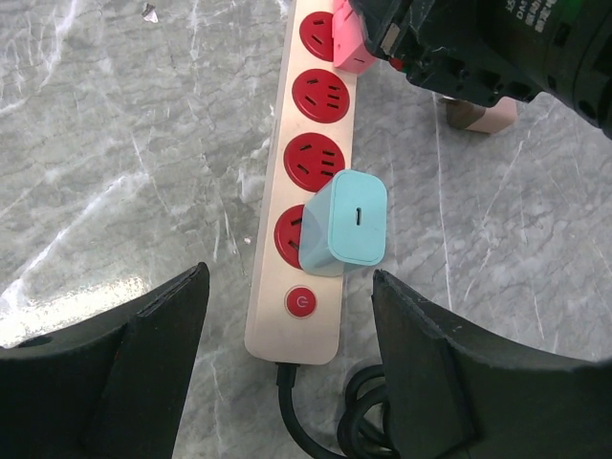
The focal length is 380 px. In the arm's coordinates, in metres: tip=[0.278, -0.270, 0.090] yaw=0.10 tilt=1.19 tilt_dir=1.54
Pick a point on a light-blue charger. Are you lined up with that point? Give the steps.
Light-blue charger: pixel (346, 221)
Where the gripper would land, going straight down: (263, 291)
Gap right in the image ≈ 0.026 m
Gap up in the image ≈ 0.027 m
Image right, in the arm's axes = (cos(yaw), sin(yaw)) = (cos(0.10), sin(0.10)) = (0.995, 0.100)
Image up, in the arm's axes = (-sin(yaw), cos(yaw)) = (-0.100, 0.995)
Move = gap right × image right + gap up × image up = 0.026 × (0.995, 0.100) + 0.027 × (-0.100, 0.995) = (0.023, 0.029) m
New position = tip + move = (0.278, -0.270) + (0.023, 0.029) = (0.301, -0.241) m
Length of the move = √(0.023² + 0.029²) = 0.037 m
Lined up (within 0.02 m)? 0.037 ≥ 0.02, so no
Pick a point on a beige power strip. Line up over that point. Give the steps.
Beige power strip: pixel (269, 334)
Where the gripper would land, going straight down: (263, 291)
Gap right in the image ≈ 0.004 m
Gap up in the image ≈ -0.021 m
Image right, in the arm's axes = (cos(yaw), sin(yaw)) = (cos(0.10), sin(0.10)) = (0.995, 0.100)
Image up, in the arm's axes = (-sin(yaw), cos(yaw)) = (-0.100, 0.995)
Move = gap right × image right + gap up × image up = 0.004 × (0.995, 0.100) + (-0.021) × (-0.100, 0.995) = (0.006, -0.020) m
New position = tip + move = (0.278, -0.270) + (0.006, -0.020) = (0.284, -0.290) m
Length of the move = √(0.006² + (-0.020)²) = 0.021 m
Lined up before the move (within 0.02 m)? 0.021 ≥ 0.02, so no
